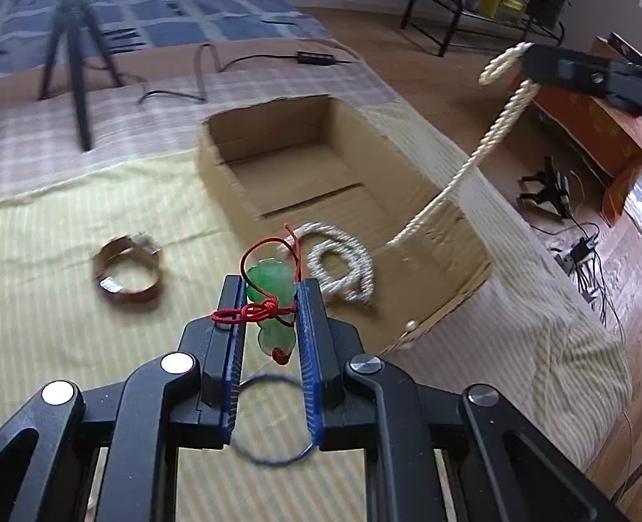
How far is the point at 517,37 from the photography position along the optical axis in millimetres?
2412

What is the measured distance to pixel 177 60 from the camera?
49.3 cm

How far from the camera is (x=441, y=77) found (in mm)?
1505

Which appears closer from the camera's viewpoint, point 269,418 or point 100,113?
point 269,418

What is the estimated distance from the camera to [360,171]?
41.8 cm

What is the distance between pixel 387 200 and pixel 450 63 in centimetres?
163.0

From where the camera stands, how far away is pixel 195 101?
1.452 feet

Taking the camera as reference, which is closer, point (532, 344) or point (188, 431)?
point (188, 431)

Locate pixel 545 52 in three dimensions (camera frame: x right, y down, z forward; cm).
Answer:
(10.5, -8.5, 13.4)

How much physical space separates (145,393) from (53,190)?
336mm

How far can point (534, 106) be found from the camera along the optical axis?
4.826ft

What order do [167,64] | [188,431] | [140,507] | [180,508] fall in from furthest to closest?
[167,64]
[180,508]
[188,431]
[140,507]

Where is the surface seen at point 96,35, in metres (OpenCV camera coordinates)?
(-0.257, -0.254, 0.338)

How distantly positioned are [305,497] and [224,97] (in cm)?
45.9

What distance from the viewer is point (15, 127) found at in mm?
334

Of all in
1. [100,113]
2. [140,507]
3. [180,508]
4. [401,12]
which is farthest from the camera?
[401,12]

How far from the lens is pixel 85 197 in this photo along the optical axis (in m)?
0.314

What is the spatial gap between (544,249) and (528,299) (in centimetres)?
10.4

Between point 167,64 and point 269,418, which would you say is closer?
point 269,418

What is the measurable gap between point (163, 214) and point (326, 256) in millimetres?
153

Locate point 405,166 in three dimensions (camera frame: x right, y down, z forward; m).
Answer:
(0.086, -0.092, 0.376)

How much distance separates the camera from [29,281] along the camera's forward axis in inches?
9.97

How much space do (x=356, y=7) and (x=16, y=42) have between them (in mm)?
1829
